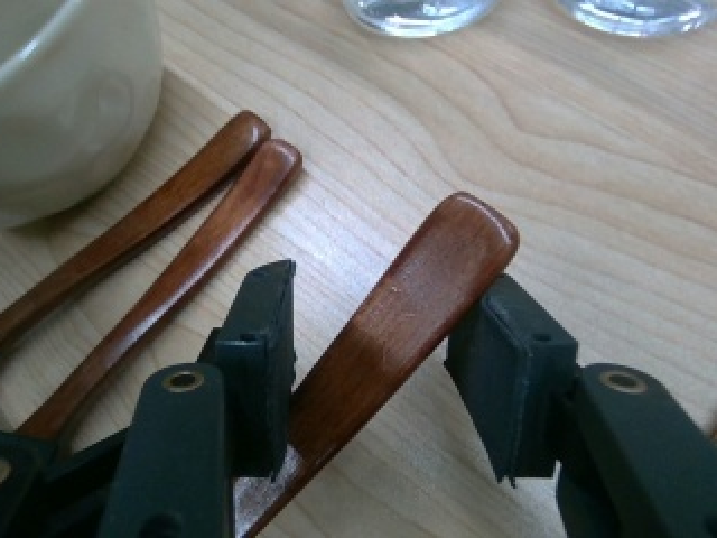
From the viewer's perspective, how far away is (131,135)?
0.15m

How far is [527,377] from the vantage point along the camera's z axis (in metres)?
0.07

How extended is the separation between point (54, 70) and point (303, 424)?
0.10 m

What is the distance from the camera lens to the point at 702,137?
144mm

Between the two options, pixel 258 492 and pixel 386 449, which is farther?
pixel 386 449

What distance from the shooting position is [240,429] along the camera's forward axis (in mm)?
72

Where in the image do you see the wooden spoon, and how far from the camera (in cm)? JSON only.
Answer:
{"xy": [397, 326], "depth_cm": 8.4}

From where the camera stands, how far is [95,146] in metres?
0.13

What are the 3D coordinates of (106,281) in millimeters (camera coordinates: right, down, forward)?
(-78, 4, 146)

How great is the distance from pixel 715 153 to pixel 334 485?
138 millimetres

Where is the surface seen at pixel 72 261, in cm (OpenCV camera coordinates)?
(-8.7, -0.2, 14.3)

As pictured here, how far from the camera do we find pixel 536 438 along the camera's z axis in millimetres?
76

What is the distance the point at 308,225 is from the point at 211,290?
3.5 centimetres

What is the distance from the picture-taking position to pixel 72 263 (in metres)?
0.14

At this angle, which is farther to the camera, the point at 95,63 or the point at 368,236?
the point at 368,236

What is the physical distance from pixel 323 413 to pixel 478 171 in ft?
0.31

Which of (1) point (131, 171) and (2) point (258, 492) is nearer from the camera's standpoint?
(2) point (258, 492)

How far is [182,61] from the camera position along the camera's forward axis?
0.602 ft
